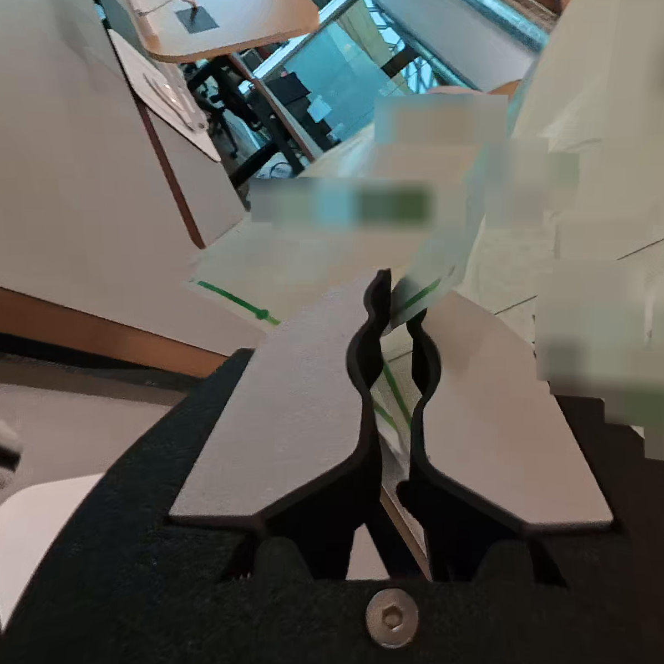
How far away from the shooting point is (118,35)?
0.777 meters

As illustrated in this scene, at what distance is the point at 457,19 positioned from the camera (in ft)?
14.898

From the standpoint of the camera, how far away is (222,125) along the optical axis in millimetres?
4016

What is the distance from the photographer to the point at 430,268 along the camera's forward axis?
109 mm

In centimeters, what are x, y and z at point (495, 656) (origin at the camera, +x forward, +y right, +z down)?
(4.6, 1.8, 3.4)

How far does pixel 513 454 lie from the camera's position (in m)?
0.070

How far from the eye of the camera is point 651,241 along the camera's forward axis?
95 mm

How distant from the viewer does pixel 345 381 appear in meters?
0.088

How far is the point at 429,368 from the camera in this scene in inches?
3.65

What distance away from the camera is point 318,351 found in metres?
0.096

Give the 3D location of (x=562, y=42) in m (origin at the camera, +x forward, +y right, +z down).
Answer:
(0.105, 0.061, -0.076)

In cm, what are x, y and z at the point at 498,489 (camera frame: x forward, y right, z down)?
(6.5, 2.6, 2.4)
